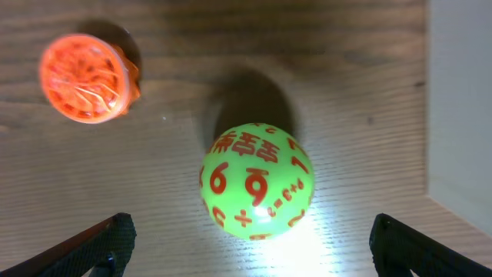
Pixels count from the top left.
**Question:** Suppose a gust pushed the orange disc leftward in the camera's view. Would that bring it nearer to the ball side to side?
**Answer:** No.

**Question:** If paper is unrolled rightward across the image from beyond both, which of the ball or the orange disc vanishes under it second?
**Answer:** The ball.

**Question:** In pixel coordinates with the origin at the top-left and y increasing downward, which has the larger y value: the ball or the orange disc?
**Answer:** The ball.

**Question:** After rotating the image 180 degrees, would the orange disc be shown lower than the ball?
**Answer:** Yes.

